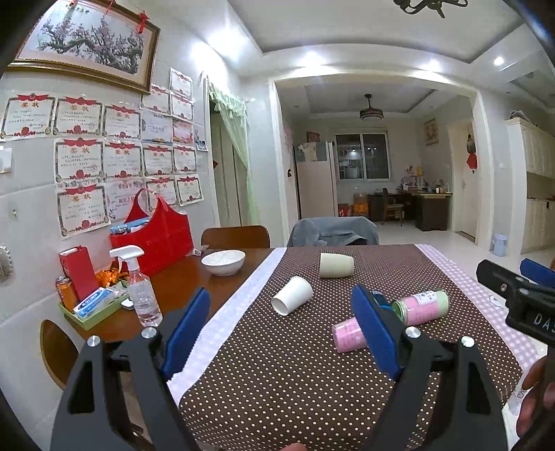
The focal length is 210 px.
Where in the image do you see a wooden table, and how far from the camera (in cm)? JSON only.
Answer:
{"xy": [180, 288], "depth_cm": 65.8}

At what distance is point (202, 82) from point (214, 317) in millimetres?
1854

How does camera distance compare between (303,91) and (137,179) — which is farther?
(303,91)

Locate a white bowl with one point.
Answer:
(223,261)

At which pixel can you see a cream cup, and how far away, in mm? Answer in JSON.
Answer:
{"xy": [336, 265], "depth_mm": 621}

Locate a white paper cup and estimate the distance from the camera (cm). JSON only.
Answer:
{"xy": [291, 295], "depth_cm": 48.4}

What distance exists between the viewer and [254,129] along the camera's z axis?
8.042 feet

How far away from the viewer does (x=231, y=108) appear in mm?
1968

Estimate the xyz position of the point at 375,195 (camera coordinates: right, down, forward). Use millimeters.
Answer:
(2238, -856, 4554)

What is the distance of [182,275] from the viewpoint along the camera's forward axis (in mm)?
764

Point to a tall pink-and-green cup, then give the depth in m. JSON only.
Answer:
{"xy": [422, 306], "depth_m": 0.337}

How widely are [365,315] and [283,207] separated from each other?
2.56m

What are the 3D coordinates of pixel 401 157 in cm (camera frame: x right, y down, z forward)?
(305.8, -185.9, 445.3)

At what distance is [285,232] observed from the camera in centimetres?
271.2

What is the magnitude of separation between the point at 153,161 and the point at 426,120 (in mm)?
5336

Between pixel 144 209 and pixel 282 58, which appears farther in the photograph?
pixel 282 58

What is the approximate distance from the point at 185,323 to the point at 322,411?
0.27m

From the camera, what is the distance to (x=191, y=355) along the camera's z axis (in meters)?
0.35

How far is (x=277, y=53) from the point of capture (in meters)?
1.82

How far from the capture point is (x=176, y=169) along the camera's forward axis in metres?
1.24

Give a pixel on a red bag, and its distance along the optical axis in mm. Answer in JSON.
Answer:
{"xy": [156, 235], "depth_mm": 819}

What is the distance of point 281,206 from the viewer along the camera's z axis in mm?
2613

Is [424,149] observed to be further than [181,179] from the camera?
Yes
